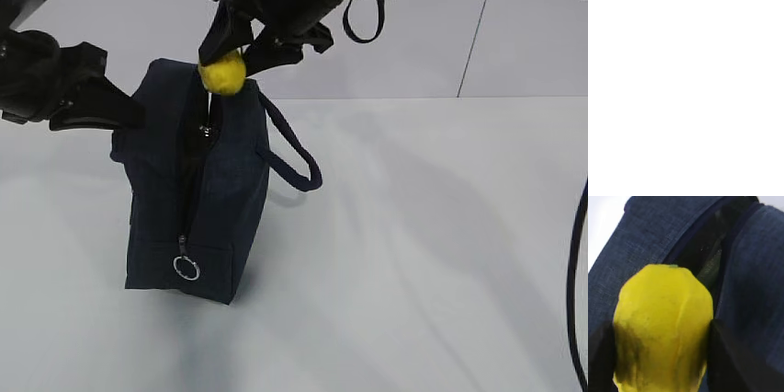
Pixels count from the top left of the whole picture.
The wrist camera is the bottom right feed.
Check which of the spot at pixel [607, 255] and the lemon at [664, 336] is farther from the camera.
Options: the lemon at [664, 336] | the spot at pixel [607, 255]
the spot at pixel [607, 255]
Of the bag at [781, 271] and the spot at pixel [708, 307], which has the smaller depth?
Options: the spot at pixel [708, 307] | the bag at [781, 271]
the spot at pixel [708, 307]
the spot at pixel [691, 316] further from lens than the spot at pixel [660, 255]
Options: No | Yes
No
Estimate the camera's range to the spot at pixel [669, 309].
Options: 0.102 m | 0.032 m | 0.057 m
0.102 m
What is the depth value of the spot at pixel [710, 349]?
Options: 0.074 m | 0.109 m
0.109 m
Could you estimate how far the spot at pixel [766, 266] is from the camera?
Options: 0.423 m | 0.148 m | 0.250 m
0.148 m
